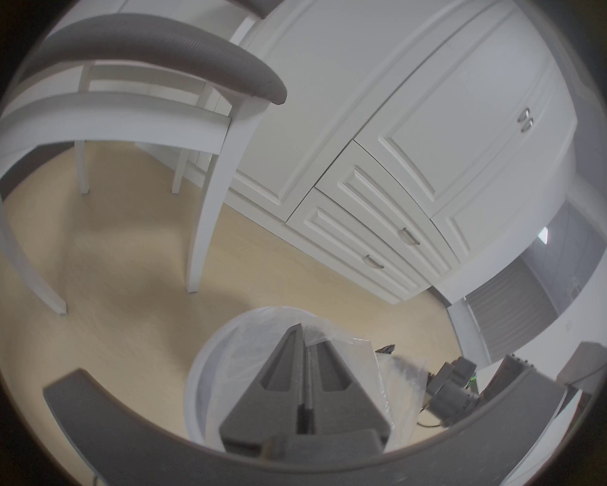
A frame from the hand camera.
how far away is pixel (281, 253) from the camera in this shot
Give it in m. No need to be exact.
0.62 meters
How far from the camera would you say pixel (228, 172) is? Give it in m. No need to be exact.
0.16 meters
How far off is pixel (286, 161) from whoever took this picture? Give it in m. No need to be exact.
0.47 meters
